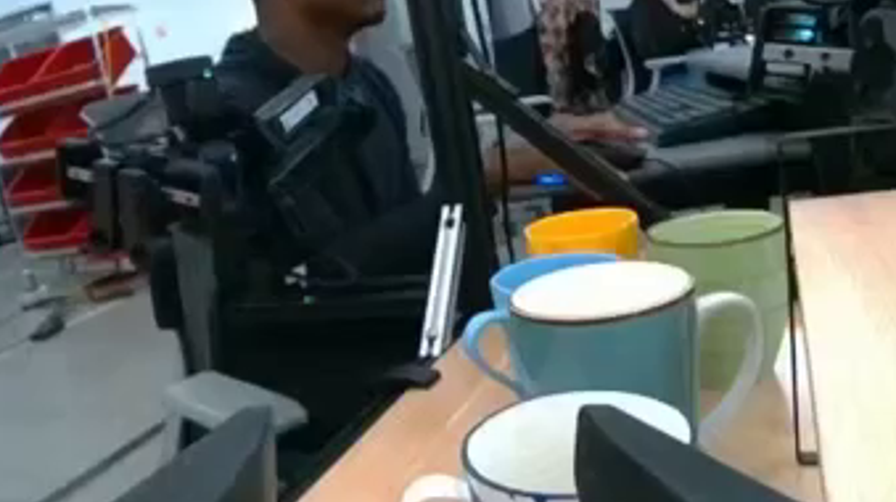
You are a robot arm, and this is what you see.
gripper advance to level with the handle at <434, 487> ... 185 millimetres
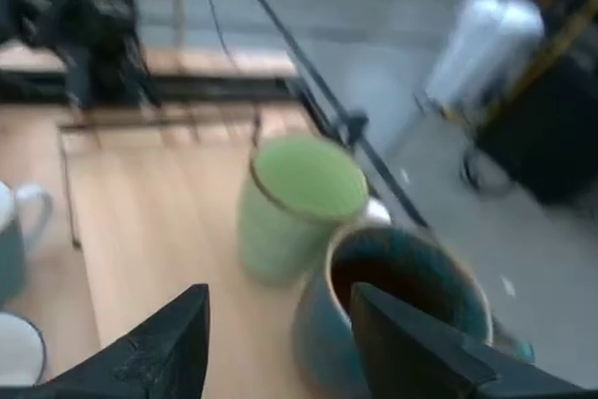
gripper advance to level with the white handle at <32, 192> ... 304 millimetres
